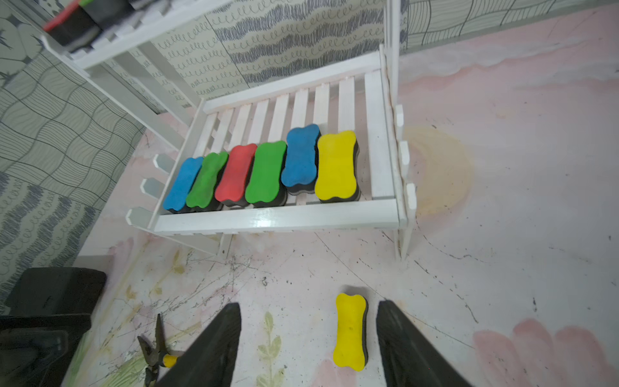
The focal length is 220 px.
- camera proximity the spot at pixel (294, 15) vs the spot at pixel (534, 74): spot at pixel (534, 74)
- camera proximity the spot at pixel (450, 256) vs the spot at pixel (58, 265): spot at pixel (450, 256)
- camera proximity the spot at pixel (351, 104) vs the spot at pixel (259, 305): spot at pixel (351, 104)
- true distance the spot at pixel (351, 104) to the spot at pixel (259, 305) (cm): 29
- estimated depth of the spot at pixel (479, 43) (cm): 40
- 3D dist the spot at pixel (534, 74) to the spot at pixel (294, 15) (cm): 43
